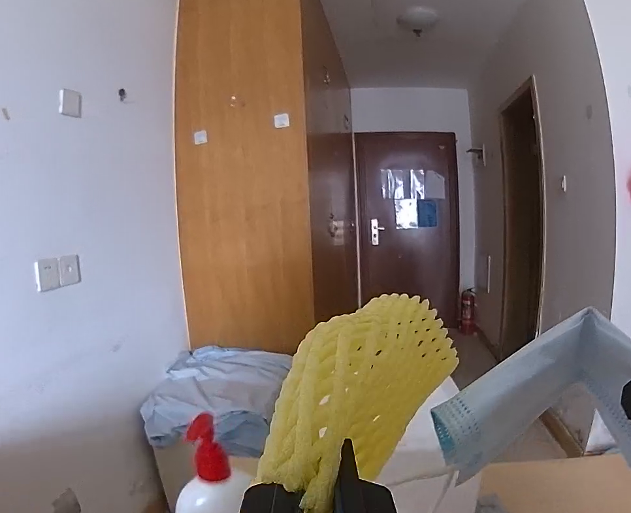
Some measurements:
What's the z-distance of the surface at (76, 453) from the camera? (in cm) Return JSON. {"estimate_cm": 92.0}
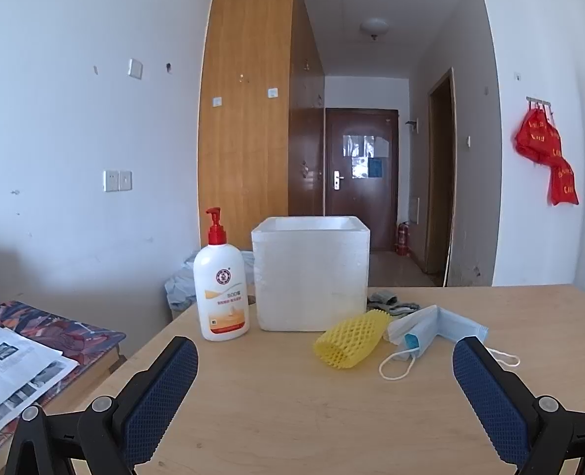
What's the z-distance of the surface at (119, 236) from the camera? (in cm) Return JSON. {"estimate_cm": 113.7}
